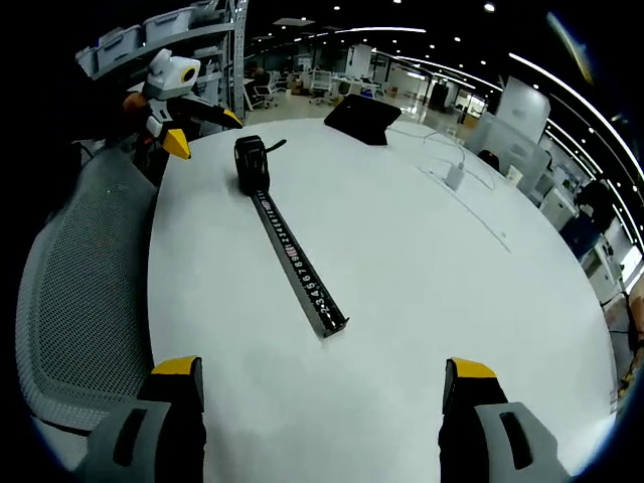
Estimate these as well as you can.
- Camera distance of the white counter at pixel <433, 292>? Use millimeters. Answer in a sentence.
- By my estimate, the white counter at pixel <433, 292> is 230mm from the camera.
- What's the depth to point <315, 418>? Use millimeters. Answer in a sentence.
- Along the camera's viewing axis, point <315, 418> is 142mm out.
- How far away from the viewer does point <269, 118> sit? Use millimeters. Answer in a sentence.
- From the viewpoint of this photo, point <269, 118> is 2586mm away.
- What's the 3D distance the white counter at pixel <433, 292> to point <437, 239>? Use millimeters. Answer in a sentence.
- The vector from the white counter at pixel <433, 292> to point <437, 239> has a length of 95mm.
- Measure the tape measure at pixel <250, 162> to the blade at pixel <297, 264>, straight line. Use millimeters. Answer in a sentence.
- The 3D distance between the tape measure at pixel <250, 162> and the blade at pixel <297, 264> comes to 186mm.
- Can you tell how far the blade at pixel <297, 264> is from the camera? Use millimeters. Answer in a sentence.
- The blade at pixel <297, 264> is at a depth of 232mm.
